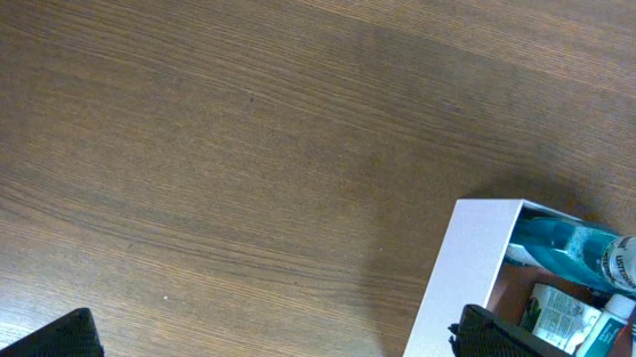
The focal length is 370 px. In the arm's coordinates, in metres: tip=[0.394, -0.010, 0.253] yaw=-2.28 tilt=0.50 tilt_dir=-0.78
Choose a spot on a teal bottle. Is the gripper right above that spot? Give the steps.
Teal bottle: at (593, 257)
Where the gripper would land: (268, 242)
Error right in the image ≈ 0.198 m
Error up in the image ≈ 0.005 m (measured in the arm's xy plane; from this camera angle, the point appears below the landing spot)
Image right, in the arm's axes = (cos(yaw), sin(yaw)) = (cos(-2.28), sin(-2.28)) = (-0.651, -0.759)
Image up, in the arm's axes = (-sin(yaw), cos(yaw)) = (0.759, -0.651)
Move = error right × image right + error up × image up = 0.198 × (-0.651, -0.759) + 0.005 × (0.759, -0.651) = (-0.125, -0.154) m
New position = tip + move = (0.394, -0.010) + (-0.125, -0.154) = (0.269, -0.164) m
Length of the move = √((-0.125)² + (-0.154)²) = 0.198 m
Lined up (within 0.02 m)? 0.198 ≥ 0.02, so no
